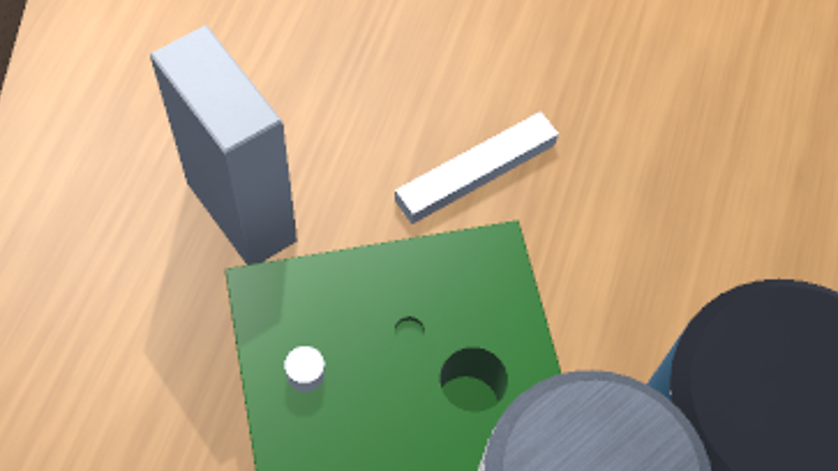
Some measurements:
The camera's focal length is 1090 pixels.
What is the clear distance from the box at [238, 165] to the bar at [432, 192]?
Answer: 41 mm
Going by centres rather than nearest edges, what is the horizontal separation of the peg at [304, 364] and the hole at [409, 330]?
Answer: 37 mm
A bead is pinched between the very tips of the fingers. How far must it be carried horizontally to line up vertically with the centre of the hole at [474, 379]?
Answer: 120 mm
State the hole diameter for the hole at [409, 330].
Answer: 10 mm
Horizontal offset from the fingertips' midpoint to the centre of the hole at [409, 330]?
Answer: 135 mm
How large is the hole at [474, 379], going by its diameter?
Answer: 23 mm
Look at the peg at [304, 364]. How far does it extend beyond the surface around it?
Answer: 9 mm
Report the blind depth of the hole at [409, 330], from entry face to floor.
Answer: 3 mm
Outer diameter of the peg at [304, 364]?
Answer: 12 mm
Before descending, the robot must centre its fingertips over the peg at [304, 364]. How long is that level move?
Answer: 125 mm
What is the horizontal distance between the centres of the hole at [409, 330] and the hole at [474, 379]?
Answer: 27 mm
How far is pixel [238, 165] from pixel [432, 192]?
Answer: 94 mm
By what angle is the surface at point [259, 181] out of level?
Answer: 90°
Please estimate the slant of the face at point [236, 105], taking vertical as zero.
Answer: 90°
